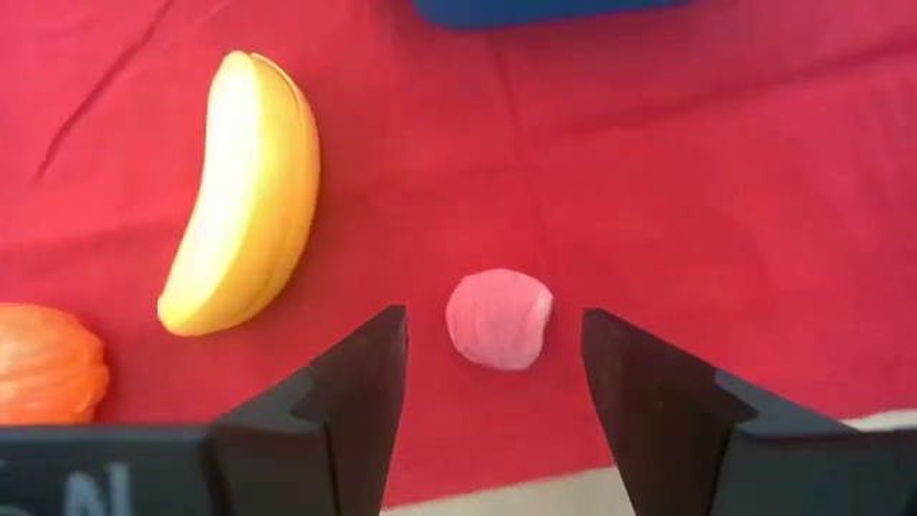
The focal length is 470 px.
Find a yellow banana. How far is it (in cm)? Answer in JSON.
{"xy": [247, 188], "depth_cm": 13.3}
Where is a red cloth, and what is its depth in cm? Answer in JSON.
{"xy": [745, 172], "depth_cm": 15.3}
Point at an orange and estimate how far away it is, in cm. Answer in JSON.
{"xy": [50, 364], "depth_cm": 13.7}
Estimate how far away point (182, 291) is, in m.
0.135
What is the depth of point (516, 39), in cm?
16.2
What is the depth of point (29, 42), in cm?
17.8
